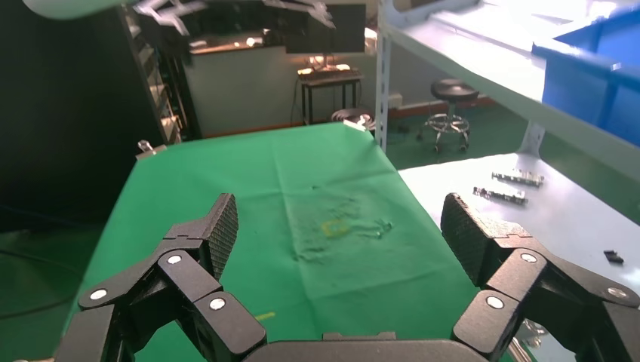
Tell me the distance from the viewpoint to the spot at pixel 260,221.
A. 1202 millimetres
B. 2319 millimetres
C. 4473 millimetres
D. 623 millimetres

D

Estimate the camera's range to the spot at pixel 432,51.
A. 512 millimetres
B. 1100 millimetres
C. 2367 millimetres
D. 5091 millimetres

A

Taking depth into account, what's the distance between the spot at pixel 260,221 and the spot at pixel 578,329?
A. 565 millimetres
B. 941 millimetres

A

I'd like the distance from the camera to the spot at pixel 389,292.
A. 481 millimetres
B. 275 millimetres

A

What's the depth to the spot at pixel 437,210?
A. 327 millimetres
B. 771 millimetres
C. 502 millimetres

B

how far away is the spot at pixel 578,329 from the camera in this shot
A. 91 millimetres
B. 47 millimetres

A

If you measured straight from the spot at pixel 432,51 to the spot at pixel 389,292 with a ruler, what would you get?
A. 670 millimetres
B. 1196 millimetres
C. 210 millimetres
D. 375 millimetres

D

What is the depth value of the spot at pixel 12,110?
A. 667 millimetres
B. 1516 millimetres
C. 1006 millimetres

B

